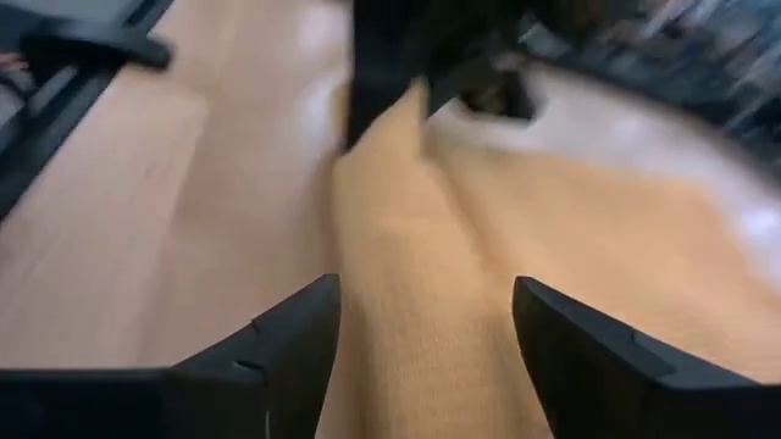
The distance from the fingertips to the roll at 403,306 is 2.0 centimeters.
